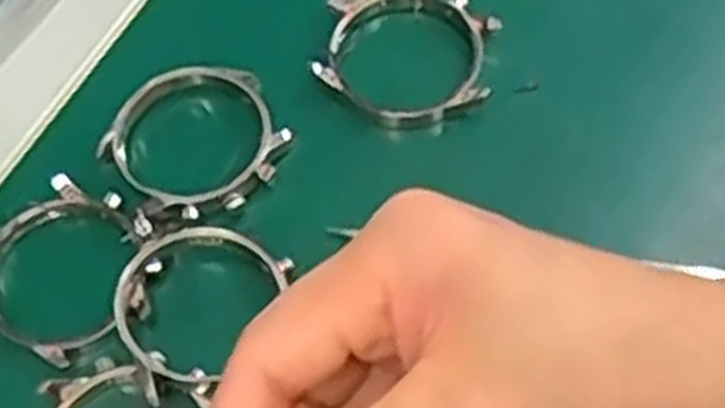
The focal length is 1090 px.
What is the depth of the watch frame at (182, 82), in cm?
31.6
